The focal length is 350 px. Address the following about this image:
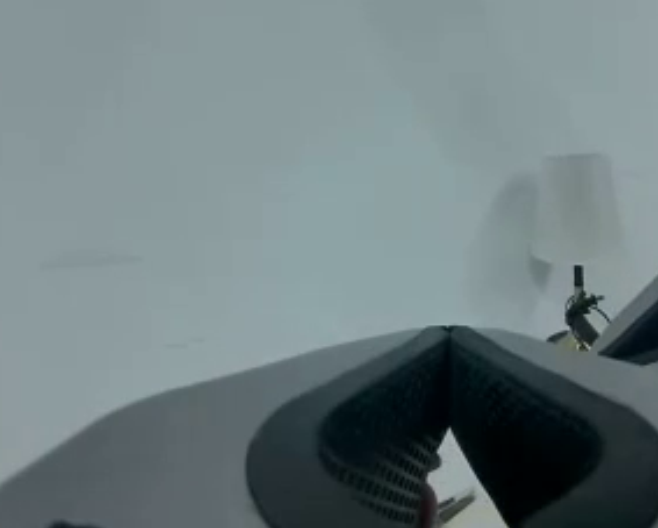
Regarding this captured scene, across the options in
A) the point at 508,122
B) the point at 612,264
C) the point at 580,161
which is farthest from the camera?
the point at 612,264

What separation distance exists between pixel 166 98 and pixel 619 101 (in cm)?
91.3

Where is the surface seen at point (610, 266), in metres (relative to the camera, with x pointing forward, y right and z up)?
(0.655, 0.635, -0.045)

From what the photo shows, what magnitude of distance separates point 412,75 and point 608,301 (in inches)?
27.35

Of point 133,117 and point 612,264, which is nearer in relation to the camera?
point 133,117

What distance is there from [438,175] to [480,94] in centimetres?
16.3

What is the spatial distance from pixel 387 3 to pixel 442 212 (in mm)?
336

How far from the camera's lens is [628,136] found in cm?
59.9

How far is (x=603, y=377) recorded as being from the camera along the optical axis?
64 mm

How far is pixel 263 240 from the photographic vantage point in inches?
18.24

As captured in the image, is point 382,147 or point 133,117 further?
point 382,147

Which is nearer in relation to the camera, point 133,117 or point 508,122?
point 133,117

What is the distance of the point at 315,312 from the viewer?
0.499 m

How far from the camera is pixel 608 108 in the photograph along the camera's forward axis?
565mm

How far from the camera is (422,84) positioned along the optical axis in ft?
1.513

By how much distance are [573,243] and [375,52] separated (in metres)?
0.432

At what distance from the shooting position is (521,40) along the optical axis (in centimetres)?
47.9

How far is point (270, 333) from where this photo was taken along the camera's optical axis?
49.1 cm

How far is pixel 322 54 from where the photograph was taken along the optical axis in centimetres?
42.2

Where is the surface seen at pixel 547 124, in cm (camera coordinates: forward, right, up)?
(53.0, 40.3, 25.0)

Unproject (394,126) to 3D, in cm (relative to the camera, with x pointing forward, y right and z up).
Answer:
(46.7, 8.6, 19.3)

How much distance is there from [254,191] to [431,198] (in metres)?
0.251

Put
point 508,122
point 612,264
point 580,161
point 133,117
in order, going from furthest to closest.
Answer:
point 612,264 → point 508,122 → point 580,161 → point 133,117
